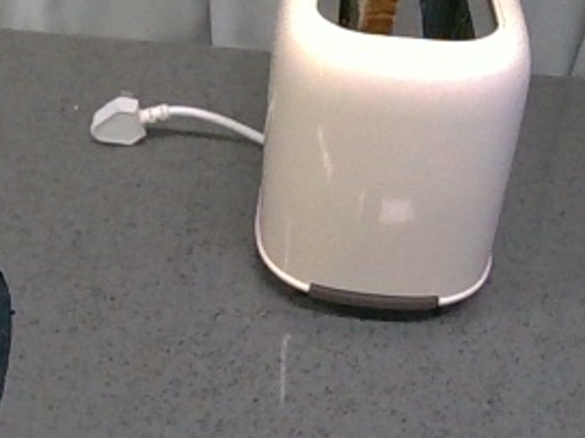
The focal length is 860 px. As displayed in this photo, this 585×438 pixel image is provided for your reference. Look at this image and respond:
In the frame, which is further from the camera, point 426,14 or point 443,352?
point 426,14

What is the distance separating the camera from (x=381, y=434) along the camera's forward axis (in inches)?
17.00

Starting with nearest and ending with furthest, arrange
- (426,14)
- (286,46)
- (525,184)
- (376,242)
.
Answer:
(286,46) → (376,242) → (426,14) → (525,184)

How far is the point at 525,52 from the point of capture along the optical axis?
1.371 feet

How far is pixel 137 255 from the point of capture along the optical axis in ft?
1.70

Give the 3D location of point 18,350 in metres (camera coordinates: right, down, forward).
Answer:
(-0.144, 0.068, 0.458)

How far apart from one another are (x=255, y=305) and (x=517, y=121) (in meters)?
0.18

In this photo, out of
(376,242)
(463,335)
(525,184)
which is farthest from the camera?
(525,184)

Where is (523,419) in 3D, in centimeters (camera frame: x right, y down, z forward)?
(11.6, 10.0, 44.4)

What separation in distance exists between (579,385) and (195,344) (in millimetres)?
204

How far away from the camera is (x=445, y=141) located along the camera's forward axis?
0.41m

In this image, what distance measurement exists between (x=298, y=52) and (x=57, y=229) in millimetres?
213

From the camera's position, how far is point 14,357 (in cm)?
45.4

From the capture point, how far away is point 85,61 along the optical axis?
2.278 ft

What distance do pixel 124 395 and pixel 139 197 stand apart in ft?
0.52

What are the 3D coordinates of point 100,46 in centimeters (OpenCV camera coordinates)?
(-16.2, -14.6, 71.5)

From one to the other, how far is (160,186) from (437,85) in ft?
0.77

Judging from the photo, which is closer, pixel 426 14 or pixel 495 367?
pixel 495 367

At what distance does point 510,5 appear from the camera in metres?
0.45

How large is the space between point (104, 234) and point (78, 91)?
173mm

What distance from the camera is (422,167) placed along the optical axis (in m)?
0.42

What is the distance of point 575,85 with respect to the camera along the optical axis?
2.343 ft

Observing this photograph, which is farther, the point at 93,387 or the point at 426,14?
the point at 426,14
